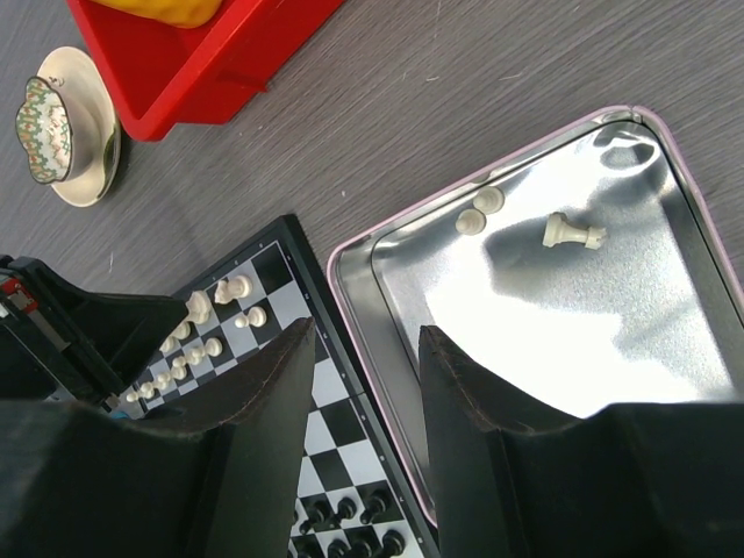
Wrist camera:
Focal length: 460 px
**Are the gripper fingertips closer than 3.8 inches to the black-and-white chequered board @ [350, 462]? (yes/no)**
no

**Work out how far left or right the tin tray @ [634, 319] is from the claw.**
right: 5.5 inches

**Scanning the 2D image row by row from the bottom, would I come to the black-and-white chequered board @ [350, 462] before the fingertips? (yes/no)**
yes

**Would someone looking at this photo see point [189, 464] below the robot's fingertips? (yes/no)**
yes

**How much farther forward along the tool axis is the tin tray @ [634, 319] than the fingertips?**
2.2 inches

